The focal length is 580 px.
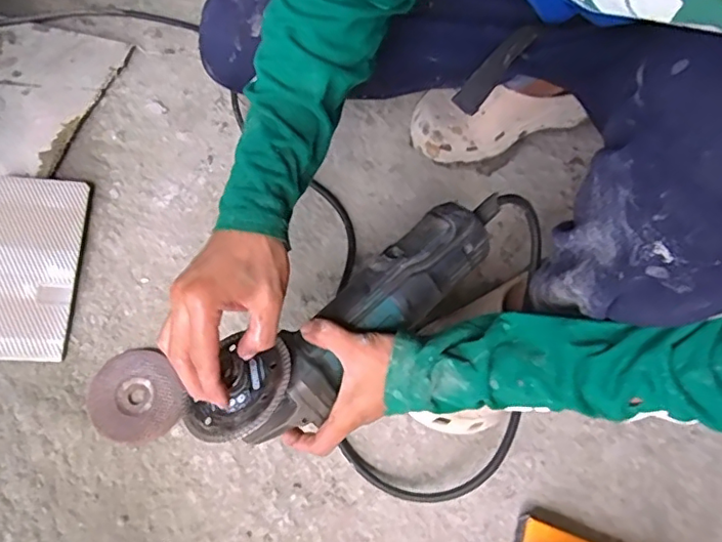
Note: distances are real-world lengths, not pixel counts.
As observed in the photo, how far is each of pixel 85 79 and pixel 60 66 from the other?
47mm

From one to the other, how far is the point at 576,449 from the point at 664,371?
0.850 ft

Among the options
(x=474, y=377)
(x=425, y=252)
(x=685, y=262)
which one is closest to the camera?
(x=685, y=262)

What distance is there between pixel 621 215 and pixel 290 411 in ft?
0.938

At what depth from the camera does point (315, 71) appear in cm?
42.0

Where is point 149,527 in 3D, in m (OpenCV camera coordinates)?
(-0.204, 0.246, 0.534)

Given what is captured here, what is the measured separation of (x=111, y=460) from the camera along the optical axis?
55.5 cm

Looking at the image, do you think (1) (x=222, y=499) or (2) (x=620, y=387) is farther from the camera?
(1) (x=222, y=499)

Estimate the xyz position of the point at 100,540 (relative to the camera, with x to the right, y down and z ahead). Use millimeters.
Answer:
(-246, 255, 523)

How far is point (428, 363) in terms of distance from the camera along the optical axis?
445 mm

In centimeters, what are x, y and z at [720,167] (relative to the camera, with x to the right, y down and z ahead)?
(13.6, -4.0, 23.5)

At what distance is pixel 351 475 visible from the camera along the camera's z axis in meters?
0.580

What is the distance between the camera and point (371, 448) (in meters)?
0.591

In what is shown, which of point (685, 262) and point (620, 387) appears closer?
point (685, 262)

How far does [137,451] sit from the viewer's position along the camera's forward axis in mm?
560

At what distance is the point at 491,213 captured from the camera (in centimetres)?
52.9

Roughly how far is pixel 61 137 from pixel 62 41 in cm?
17.5

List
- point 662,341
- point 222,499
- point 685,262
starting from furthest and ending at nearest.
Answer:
point 222,499 → point 662,341 → point 685,262

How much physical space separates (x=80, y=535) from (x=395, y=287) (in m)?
0.380

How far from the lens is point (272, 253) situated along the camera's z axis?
1.363 feet

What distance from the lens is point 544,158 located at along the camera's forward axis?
0.798 metres

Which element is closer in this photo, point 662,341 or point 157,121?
point 662,341

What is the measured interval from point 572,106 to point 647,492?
0.440 m
